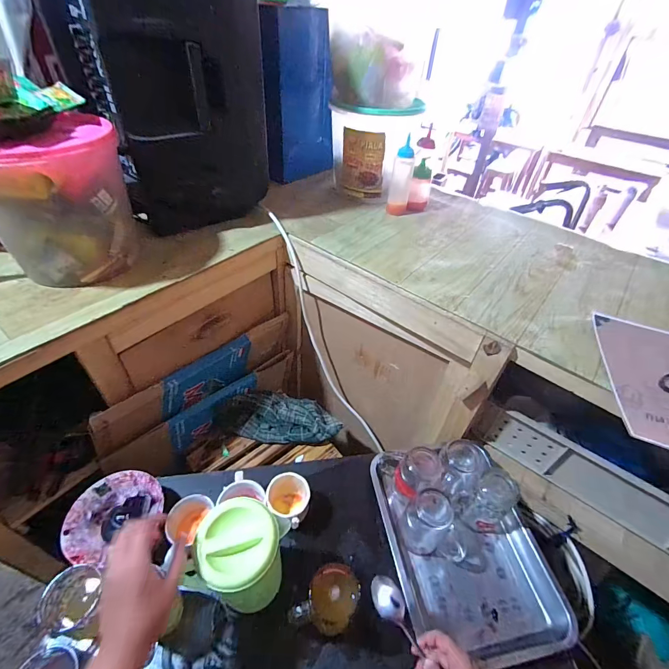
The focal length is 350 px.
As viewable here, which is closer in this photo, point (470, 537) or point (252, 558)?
point (252, 558)

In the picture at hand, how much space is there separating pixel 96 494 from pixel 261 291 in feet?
1.829

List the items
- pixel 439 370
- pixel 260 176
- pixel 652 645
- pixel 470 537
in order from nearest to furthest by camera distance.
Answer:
pixel 470 537, pixel 439 370, pixel 260 176, pixel 652 645

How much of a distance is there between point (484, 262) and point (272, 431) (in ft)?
2.211

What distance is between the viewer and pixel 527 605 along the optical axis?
1.930 feet

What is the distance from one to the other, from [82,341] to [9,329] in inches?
4.29

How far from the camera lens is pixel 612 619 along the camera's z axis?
102.3 cm

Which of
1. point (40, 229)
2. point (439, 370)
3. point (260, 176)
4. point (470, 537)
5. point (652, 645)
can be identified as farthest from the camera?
point (652, 645)

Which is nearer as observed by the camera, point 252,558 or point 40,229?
point 252,558

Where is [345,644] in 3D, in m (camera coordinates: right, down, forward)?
(0.017, 0.487, 0.553)

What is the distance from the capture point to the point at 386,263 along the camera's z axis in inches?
31.12

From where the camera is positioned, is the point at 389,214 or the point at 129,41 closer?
the point at 129,41

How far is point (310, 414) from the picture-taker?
94.1 centimetres

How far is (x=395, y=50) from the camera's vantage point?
80.2cm

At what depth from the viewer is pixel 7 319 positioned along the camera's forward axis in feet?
1.984

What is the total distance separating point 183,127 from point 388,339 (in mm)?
635

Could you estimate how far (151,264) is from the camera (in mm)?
766

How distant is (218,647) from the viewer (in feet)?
1.779

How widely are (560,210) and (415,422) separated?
795 mm

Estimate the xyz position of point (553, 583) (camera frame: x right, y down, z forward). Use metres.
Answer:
(0.373, 0.423, 0.596)

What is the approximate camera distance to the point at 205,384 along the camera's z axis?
34.17 inches

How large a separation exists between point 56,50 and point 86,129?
9.28 inches

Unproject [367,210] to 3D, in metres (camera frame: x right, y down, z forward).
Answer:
(0.096, -0.358, 1.016)
